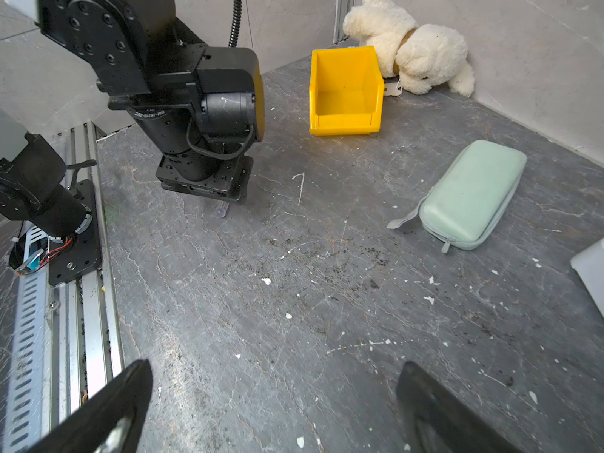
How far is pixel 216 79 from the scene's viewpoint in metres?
0.198

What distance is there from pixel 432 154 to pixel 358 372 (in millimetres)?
348

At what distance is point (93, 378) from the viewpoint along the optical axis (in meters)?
0.269

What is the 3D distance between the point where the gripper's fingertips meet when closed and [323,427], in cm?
20.3

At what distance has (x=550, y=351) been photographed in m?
0.283

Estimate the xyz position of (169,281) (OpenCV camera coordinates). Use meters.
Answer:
(-0.183, 0.070, 0.334)

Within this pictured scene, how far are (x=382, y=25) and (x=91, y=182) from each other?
61.8 centimetres

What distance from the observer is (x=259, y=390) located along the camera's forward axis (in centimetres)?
26.4

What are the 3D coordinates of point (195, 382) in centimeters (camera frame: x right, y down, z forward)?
(-11.7, 15.9, 26.8)

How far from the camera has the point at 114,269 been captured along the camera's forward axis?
0.347 metres

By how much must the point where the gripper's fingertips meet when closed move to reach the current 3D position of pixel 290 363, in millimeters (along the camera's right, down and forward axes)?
(-7, 89, 183)

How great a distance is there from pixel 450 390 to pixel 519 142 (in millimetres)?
405

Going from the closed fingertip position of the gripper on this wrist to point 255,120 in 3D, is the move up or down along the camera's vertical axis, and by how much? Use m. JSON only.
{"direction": "up", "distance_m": 0.135}

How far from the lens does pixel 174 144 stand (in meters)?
0.239

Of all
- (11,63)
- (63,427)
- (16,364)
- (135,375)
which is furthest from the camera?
(11,63)

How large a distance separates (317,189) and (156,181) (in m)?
0.291

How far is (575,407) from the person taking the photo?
25.7 cm

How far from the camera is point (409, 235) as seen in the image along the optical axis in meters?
0.363

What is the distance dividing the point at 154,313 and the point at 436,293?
34.9cm

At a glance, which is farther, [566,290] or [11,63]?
[11,63]

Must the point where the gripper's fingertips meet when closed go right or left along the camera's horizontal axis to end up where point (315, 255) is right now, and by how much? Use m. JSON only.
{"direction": "right", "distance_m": 0.023}

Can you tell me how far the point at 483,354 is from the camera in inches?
11.12

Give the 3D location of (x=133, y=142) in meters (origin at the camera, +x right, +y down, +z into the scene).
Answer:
(-0.357, -0.164, 0.506)

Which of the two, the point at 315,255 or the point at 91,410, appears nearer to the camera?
the point at 91,410

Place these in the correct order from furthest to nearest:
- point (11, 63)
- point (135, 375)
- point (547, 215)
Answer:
point (11, 63) > point (547, 215) > point (135, 375)

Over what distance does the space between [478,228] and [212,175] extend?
332 mm
